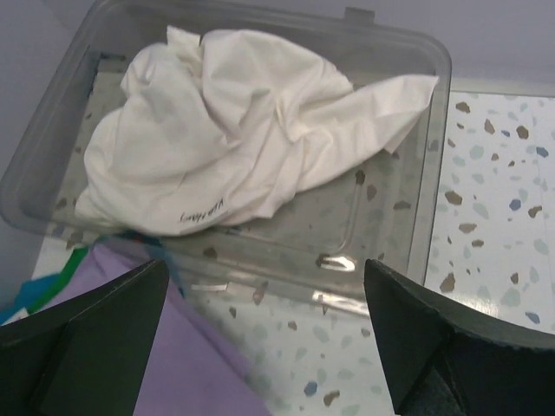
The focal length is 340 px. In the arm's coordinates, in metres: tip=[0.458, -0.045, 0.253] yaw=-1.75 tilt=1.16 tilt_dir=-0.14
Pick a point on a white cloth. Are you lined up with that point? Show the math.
White cloth: pixel (238, 120)
Where the gripper would land if lowered straight down: (290, 300)
Gap right in the image ≈ -0.054 m
Gap up in the image ≈ 0.190 m
Image right, in the arm's axes = (cos(yaw), sin(yaw)) = (cos(-1.75), sin(-1.75)) = (-0.178, -0.984)
Image up, in the arm's axes = (-sin(yaw), cos(yaw)) = (0.984, -0.178)
Move = gap right * image right + gap up * image up = -0.054 * (-0.178, -0.984) + 0.190 * (0.984, -0.178) = (0.197, 0.019) m
New position = tip + move = (0.458, -0.045) + (0.197, 0.019) = (0.655, -0.026) m
Length of the move = sqrt(0.197^2 + 0.019^2) = 0.198 m
Lined up (within 0.02 m)? 0.198 >= 0.02, so no
